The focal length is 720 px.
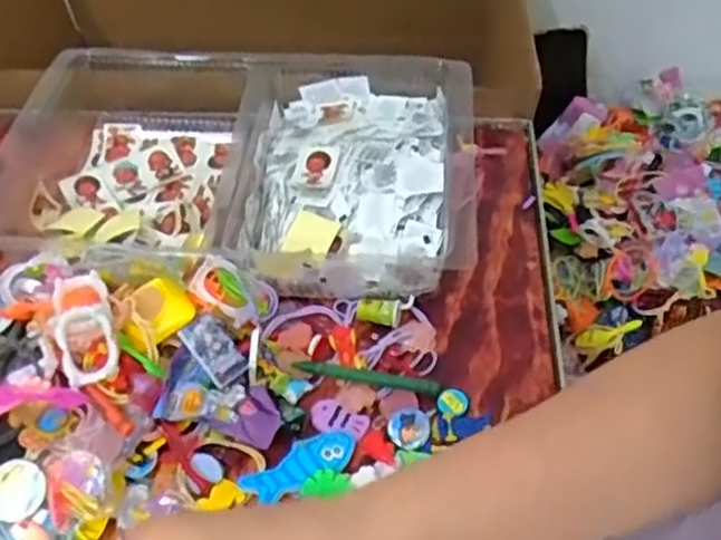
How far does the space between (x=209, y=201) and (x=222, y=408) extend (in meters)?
0.170

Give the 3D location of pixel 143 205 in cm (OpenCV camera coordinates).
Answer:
(-16.1, -4.7, 53.4)

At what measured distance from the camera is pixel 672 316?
670mm

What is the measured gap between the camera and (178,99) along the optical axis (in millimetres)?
584

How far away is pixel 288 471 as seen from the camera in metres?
0.398

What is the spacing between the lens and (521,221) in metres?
0.521

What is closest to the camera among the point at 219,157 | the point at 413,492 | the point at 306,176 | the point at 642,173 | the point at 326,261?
the point at 413,492

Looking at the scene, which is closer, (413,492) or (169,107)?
(413,492)

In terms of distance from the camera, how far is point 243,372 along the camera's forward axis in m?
0.432

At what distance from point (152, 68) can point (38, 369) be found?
0.271m

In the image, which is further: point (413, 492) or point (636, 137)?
point (636, 137)

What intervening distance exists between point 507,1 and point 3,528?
636 mm

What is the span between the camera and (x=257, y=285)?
0.451 meters

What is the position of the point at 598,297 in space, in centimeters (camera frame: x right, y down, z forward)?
(23.5, 2.7, 71.1)

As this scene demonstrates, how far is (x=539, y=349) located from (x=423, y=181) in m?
0.134

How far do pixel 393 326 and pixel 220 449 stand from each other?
130 mm

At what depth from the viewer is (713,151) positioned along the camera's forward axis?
0.758m

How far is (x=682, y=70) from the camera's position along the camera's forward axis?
88.9cm

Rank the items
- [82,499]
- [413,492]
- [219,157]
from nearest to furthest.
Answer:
[413,492] → [82,499] → [219,157]

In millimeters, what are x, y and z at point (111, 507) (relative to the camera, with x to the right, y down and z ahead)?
(-130, 124, 376)

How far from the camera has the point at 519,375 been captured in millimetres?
441

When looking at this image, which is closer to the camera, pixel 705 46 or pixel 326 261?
pixel 326 261

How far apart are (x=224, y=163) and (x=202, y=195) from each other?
5.1 cm
